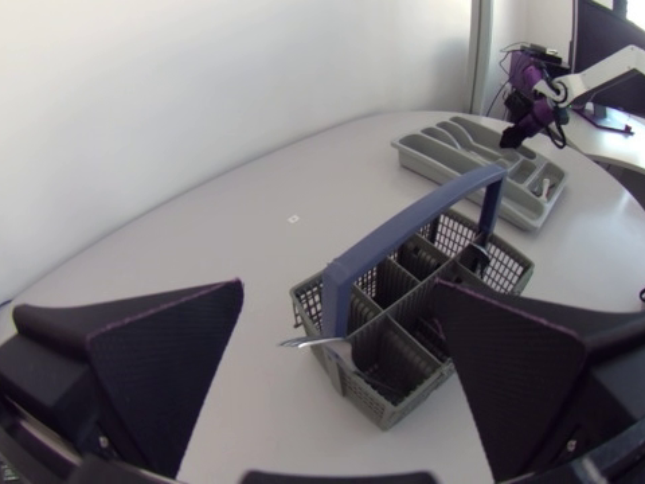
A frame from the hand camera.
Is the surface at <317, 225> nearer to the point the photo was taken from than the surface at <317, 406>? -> No.
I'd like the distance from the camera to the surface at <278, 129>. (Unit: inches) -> 29.4 inches.
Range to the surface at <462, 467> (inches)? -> 9.1 inches.
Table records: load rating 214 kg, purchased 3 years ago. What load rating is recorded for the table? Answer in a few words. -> 214 kg
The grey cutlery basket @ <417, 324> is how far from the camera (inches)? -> 12.6 inches.
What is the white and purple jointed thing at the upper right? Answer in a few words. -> A robot arm
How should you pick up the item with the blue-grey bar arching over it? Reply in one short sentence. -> Grip it by the raised handle and lift it straight up, keeping it level.
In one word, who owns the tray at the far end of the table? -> Unknown
